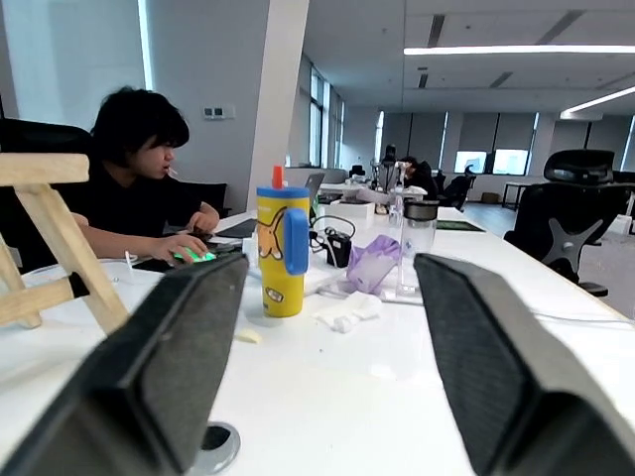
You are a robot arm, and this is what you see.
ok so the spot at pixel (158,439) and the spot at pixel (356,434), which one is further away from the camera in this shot spot at pixel (356,434)
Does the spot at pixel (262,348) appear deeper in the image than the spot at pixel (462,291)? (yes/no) Yes
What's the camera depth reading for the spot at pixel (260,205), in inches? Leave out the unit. 17.9
